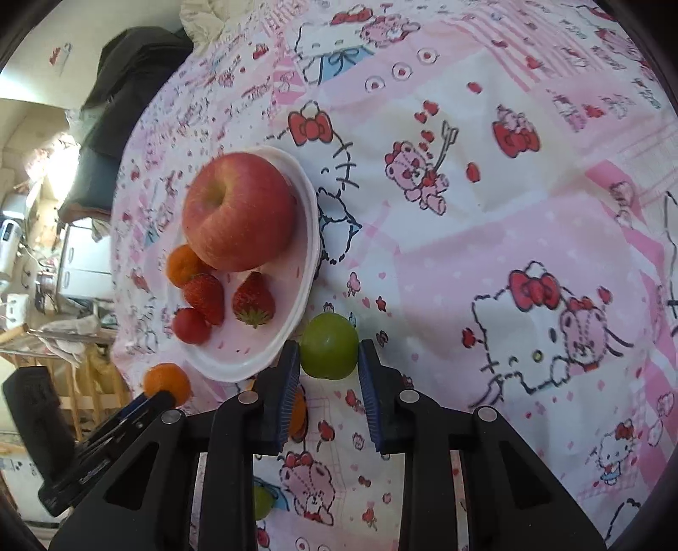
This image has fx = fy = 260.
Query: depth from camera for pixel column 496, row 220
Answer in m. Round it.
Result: 0.10
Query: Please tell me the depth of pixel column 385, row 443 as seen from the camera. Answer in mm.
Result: 64
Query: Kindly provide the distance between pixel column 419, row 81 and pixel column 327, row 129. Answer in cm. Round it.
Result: 7
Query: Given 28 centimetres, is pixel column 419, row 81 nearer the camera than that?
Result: yes
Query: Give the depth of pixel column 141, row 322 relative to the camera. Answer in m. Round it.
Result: 0.32
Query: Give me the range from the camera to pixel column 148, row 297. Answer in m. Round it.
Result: 0.31
